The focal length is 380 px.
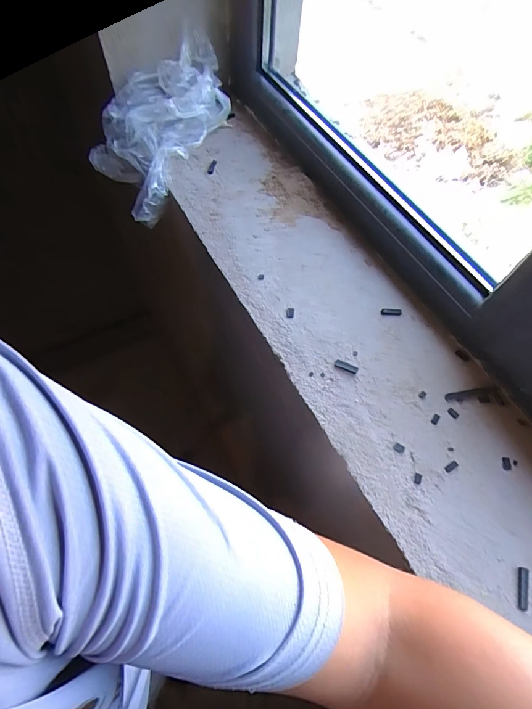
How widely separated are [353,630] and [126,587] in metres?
0.126

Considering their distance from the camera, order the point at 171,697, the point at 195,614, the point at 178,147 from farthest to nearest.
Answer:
1. the point at 171,697
2. the point at 178,147
3. the point at 195,614

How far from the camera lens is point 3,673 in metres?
0.125

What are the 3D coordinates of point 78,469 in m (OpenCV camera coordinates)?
(-0.073, 0.045, 0.148)

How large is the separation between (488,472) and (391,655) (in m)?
0.305

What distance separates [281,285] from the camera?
0.556m

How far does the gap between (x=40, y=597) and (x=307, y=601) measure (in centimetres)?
12.1

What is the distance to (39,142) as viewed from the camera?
0.697 m

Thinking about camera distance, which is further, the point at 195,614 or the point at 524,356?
the point at 524,356

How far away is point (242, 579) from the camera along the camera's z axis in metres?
0.177

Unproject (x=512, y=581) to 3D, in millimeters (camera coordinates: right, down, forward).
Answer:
(256, 235, 395)

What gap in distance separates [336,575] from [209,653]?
79 mm

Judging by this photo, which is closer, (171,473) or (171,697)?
(171,473)

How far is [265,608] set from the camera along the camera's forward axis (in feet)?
0.581

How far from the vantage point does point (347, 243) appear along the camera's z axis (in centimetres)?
59.3

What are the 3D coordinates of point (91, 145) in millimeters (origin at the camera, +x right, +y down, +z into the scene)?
(-301, -360, 655)

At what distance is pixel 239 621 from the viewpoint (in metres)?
0.170

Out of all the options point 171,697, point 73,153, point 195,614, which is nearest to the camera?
point 195,614

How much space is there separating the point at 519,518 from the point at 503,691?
0.911ft

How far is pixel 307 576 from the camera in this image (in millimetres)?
198

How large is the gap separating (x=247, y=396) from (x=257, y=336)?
0.574 ft

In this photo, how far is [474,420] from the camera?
0.473m

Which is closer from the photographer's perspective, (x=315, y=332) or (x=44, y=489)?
(x=44, y=489)
